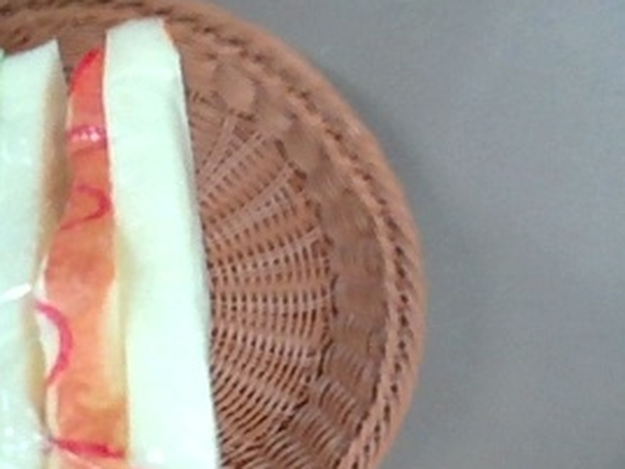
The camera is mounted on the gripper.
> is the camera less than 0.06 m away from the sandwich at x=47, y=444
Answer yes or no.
No.
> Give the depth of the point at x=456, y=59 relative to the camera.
0.43 m.
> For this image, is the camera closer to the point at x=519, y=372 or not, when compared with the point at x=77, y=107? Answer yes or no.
No.
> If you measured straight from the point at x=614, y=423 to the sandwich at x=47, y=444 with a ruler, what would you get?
0.41 m.
